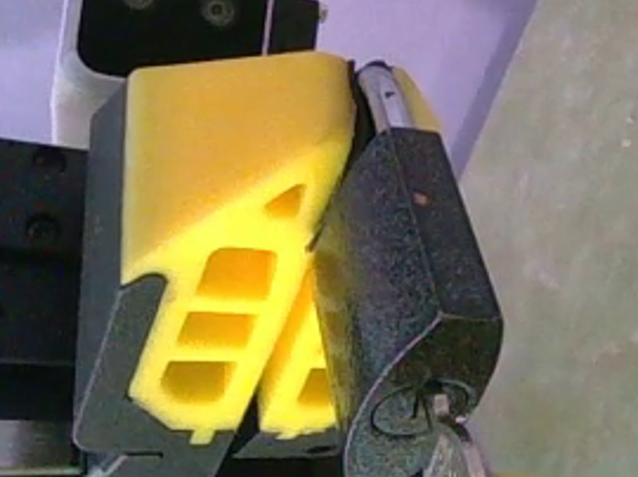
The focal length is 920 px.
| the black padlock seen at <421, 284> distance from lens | 9 cm |
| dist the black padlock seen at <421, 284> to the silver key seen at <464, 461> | 2 cm |
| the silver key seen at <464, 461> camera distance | 9 cm |
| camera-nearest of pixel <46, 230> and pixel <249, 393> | pixel <249, 393> |
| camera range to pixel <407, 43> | 67 cm |
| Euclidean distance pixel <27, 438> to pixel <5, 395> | 1 cm |
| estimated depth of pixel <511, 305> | 48 cm |
